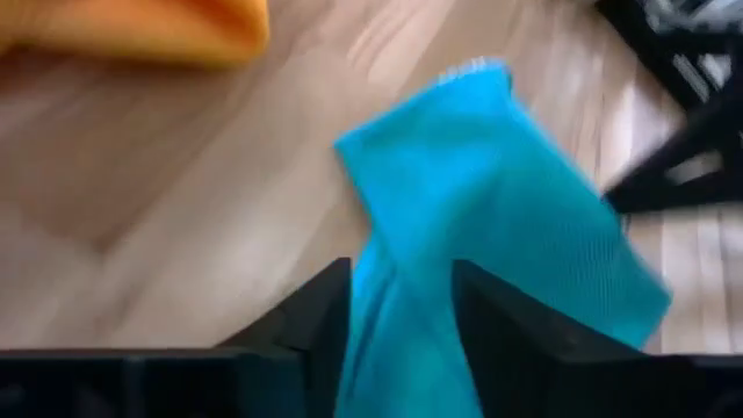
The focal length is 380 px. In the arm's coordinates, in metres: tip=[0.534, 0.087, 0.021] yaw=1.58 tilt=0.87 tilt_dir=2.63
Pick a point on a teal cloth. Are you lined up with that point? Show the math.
Teal cloth: pixel (405, 337)
Where the gripper would land if lowered straight down: (361, 293)
Offset right in the image ≈ 0.018 m
Offset up in the image ≈ -0.014 m
Image right, in the arm's axes = (cos(yaw), sin(yaw)) = (cos(1.58), sin(1.58)) = (-0.009, 1.000)
Image up, in the arm's axes = (-sin(yaw), cos(yaw)) = (-1.000, -0.009)
Move = offset right · image right + offset up · image up = 0.018 · (-0.009, 1.000) + (-0.014) · (-1.000, -0.009) = (0.014, 0.018) m
Target = tip + move = (0.534, 0.087) + (0.014, 0.018) = (0.548, 0.105) m
Distance to move = √(0.014² + 0.018²) = 0.023 m
Lined up (within 0.02 m)? 0.023 ≥ 0.02, so no
